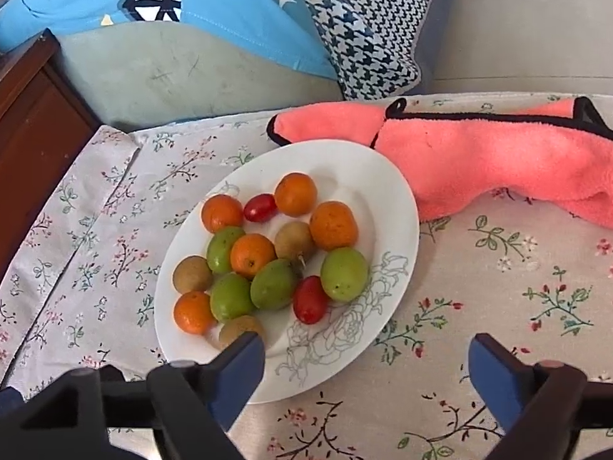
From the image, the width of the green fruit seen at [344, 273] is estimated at 2.8 centimeters.
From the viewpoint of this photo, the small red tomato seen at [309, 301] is 27.2 centimeters away.
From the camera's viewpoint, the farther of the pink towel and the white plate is the white plate.
